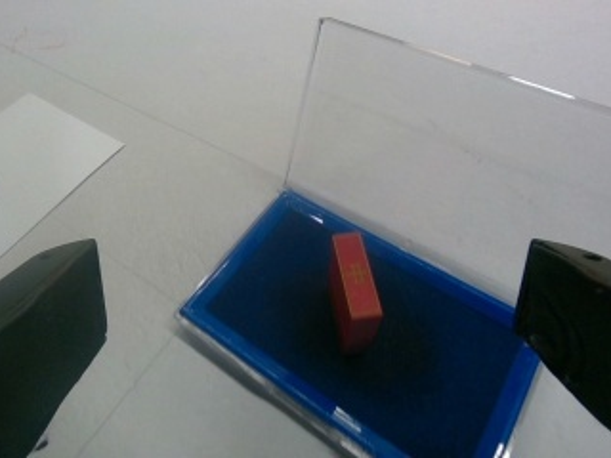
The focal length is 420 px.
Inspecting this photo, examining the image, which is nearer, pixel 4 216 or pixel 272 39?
pixel 4 216

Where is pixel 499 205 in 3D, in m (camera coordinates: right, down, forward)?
(0.103, -0.013, 0.230)

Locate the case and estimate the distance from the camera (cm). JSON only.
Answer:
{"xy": [363, 373], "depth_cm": 16.7}

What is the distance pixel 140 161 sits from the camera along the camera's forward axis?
24.9cm

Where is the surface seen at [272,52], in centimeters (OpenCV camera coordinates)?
(-2.5, -13.1, 30.6)

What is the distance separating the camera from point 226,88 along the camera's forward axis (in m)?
0.285

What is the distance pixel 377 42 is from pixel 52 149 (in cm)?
21.2

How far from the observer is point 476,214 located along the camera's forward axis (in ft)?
0.744

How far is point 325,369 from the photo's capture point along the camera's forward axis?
0.167 m

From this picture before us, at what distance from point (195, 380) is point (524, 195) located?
0.194m

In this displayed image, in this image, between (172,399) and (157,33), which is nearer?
(172,399)

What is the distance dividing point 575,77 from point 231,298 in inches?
10.60

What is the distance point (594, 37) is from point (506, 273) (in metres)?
0.216

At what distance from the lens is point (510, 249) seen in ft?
0.707

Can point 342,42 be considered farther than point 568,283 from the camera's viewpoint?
Yes

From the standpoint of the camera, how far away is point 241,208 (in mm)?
230

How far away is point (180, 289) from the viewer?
204 millimetres

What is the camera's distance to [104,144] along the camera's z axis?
0.846 ft
